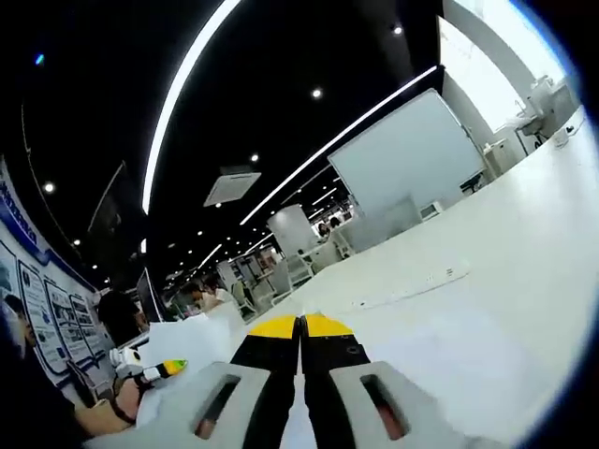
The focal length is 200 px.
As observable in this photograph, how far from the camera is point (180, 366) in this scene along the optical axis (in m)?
0.25

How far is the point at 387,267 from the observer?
0.55m

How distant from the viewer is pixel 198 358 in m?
0.26

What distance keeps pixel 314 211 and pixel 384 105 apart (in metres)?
3.11

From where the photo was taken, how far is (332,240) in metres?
3.85

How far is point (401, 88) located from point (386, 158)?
3.30 metres

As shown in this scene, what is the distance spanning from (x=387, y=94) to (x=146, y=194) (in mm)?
4535

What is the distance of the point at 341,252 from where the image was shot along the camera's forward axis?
381.5cm

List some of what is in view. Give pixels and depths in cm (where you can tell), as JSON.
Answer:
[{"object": "long white table", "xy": [525, 215]}, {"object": "white papers", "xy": [449, 346], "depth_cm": 13.9}, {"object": "whiteboard", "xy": [401, 159], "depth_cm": 102.3}]

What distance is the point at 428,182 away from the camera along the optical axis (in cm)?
97.0

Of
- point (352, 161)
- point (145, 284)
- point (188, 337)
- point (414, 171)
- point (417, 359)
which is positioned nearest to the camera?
point (417, 359)

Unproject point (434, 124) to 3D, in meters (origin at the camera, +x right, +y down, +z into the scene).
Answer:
(0.821, -0.627, 0.875)

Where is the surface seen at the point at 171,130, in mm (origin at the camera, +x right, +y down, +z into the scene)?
(-1628, -1236, 1900)

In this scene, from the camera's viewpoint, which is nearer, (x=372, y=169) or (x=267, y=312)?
(x=267, y=312)

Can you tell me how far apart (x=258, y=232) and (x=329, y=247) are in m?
2.09

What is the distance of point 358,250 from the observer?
1.14 m

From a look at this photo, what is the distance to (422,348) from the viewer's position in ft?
0.55
